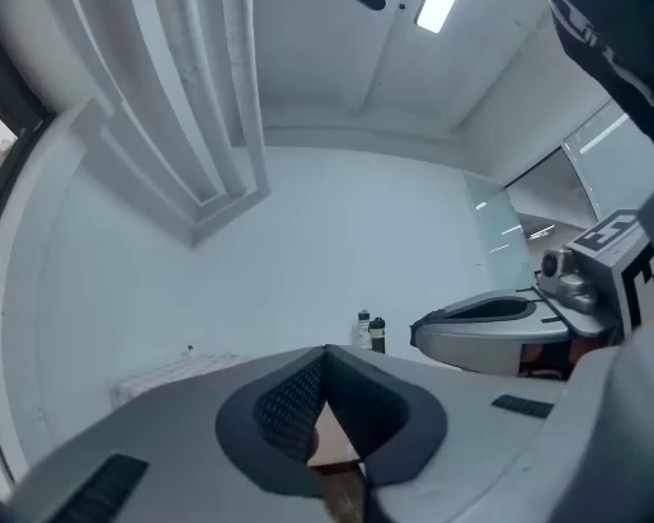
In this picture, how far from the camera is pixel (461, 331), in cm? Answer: 11
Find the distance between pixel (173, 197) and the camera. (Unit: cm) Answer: 92
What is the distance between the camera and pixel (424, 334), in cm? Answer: 13
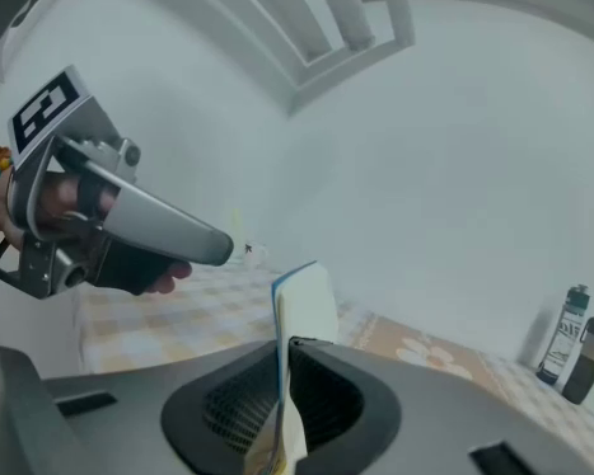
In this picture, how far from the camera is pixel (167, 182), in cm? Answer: 47
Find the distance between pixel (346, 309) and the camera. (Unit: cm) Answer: 52
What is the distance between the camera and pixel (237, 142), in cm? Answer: 64
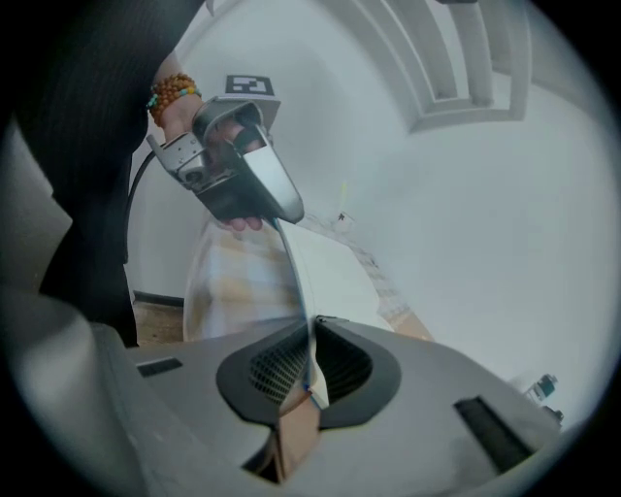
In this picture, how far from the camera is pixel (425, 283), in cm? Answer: 45
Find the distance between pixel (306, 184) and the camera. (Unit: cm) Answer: 59
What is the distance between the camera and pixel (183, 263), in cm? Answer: 52
